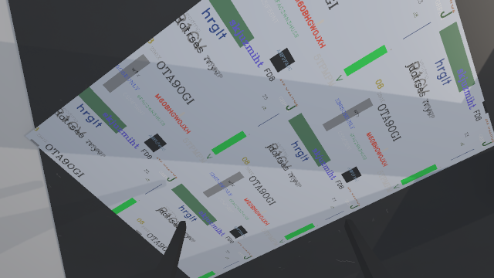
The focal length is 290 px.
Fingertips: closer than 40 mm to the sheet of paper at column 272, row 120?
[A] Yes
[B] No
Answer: B
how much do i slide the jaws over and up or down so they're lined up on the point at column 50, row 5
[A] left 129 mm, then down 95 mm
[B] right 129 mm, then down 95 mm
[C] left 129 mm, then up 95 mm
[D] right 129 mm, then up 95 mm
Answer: C
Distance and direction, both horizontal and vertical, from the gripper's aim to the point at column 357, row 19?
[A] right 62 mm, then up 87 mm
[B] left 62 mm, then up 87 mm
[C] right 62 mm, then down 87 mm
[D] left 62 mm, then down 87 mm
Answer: A
